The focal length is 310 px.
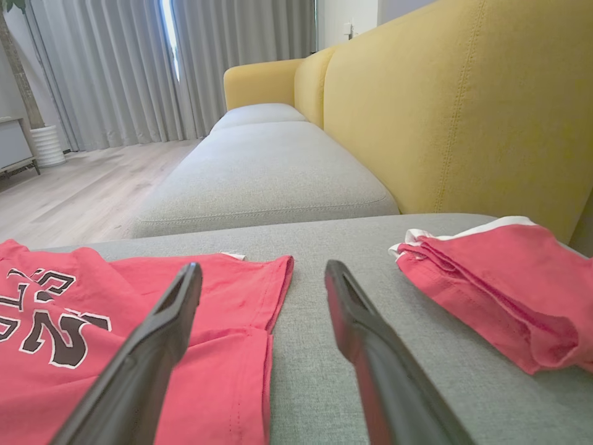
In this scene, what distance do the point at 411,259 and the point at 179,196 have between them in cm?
50.5

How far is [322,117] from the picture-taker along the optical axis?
1.606 m

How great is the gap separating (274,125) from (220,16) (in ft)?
8.219

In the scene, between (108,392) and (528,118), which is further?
(528,118)

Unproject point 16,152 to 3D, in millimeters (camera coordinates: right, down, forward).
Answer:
(-2291, -586, 2238)

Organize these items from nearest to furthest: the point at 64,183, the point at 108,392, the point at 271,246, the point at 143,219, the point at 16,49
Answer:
1. the point at 108,392
2. the point at 271,246
3. the point at 143,219
4. the point at 64,183
5. the point at 16,49

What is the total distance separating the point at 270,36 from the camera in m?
3.267

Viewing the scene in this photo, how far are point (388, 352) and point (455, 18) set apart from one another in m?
0.608

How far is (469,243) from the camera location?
0.918 ft

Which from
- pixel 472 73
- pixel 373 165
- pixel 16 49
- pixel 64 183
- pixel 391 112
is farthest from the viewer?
pixel 16 49

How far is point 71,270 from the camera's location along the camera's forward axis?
278 millimetres

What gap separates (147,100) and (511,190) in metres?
3.696

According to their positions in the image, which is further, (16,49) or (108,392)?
(16,49)

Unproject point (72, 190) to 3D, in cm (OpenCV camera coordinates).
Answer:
(-155.3, -22.9, 195.2)

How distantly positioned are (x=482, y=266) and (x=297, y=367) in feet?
0.508

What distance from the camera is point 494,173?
548 mm

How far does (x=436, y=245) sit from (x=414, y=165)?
1.287 feet

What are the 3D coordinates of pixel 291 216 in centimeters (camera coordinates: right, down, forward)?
(-1.0, -1.2, 58.7)

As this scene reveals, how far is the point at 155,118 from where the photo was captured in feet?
11.253

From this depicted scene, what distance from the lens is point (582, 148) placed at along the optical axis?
0.540m

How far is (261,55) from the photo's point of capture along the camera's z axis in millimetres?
3325

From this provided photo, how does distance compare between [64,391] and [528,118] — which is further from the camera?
[528,118]

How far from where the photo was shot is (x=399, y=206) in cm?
67.3
